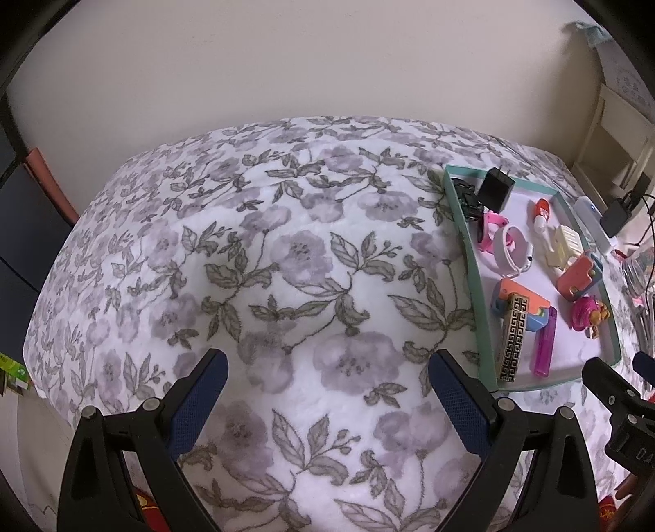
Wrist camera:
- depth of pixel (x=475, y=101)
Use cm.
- 36.3 centimeters
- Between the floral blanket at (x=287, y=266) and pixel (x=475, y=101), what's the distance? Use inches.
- 20.6 inches
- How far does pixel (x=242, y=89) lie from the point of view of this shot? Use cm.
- 42.3 centimeters
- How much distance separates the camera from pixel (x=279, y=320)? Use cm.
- 23.7 centimeters
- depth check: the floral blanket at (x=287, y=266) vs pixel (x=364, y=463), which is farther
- The floral blanket at (x=287, y=266)
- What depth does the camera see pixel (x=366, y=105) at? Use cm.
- 43.3 centimeters
